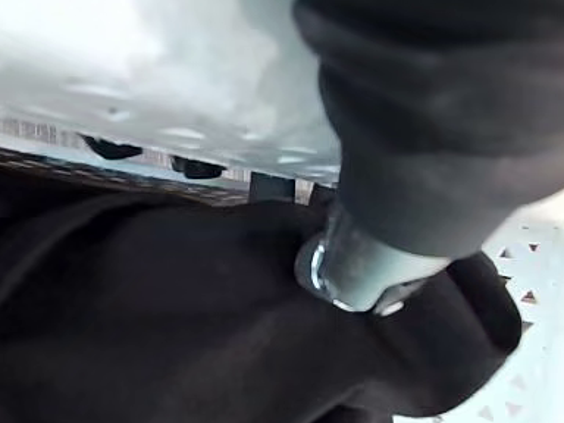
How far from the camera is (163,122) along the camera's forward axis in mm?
75

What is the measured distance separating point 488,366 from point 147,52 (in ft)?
0.366

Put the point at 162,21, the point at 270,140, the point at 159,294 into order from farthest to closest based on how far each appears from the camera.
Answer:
1. the point at 159,294
2. the point at 270,140
3. the point at 162,21

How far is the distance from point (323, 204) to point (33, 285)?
0.072 m

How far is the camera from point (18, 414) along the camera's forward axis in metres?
0.096

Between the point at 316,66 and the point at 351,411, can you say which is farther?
the point at 351,411

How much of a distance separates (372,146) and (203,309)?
6.0 cm

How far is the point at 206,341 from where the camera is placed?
10.0cm

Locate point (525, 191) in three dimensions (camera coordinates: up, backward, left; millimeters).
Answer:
(3, -63, -33)

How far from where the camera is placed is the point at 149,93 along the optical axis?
0.217 ft

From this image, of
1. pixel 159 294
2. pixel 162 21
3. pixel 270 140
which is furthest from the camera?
pixel 159 294

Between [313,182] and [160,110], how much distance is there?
0.157 ft

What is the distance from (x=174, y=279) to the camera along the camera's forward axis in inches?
4.09

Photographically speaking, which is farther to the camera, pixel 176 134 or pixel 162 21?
pixel 176 134

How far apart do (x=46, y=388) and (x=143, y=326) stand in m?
0.025

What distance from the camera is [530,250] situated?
157mm

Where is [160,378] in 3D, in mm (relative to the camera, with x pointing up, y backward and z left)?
(-36, -96, 27)

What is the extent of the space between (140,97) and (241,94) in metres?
0.016

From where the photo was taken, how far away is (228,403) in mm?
100

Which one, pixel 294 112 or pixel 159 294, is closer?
pixel 294 112

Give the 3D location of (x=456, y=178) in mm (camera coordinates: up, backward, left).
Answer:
(4, -60, -23)

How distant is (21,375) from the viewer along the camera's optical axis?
97 millimetres

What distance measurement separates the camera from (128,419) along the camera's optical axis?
0.095m
